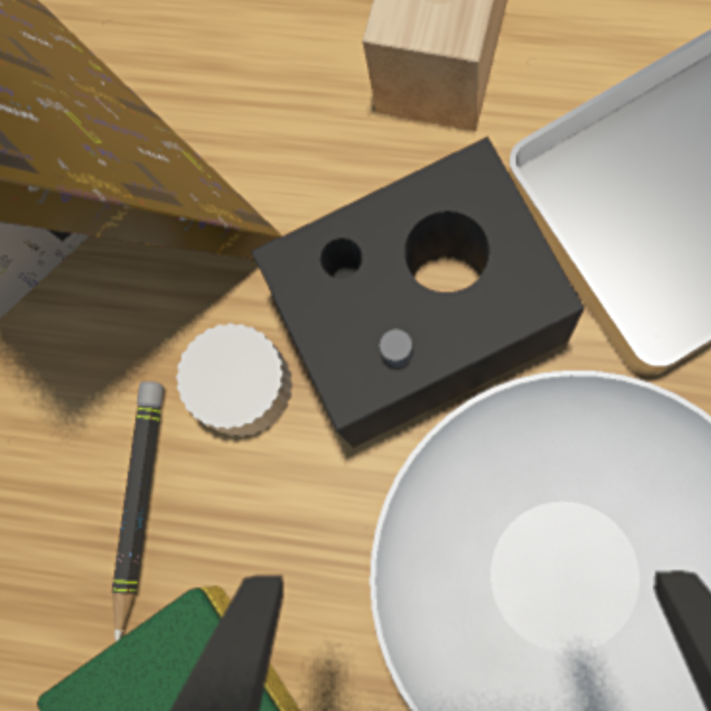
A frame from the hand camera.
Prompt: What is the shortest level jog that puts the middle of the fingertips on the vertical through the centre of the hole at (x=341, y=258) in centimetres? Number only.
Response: 10.5

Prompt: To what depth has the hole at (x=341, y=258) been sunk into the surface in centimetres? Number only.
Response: 2.7

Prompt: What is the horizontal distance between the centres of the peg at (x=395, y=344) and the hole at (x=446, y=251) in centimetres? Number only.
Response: 3.6

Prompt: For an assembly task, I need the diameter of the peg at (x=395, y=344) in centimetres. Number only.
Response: 0.9

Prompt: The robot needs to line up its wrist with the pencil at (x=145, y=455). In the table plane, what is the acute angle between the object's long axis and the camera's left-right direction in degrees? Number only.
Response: 85

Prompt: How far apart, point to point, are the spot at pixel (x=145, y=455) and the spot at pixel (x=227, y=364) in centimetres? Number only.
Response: 4.4

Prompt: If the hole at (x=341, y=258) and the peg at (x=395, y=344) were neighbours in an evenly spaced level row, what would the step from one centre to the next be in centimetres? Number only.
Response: 3.6

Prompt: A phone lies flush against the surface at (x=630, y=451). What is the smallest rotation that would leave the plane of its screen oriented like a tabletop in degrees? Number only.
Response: 46

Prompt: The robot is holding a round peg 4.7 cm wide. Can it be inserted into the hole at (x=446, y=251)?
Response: No.

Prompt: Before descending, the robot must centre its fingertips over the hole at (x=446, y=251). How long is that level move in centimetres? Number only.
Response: 10.0

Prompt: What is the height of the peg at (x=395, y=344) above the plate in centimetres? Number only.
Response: 0.9

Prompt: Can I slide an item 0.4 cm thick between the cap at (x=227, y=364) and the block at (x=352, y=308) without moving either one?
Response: Yes.

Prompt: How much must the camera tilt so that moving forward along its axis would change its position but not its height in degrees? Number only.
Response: 75

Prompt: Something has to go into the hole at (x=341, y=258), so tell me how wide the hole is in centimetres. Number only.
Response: 1.4

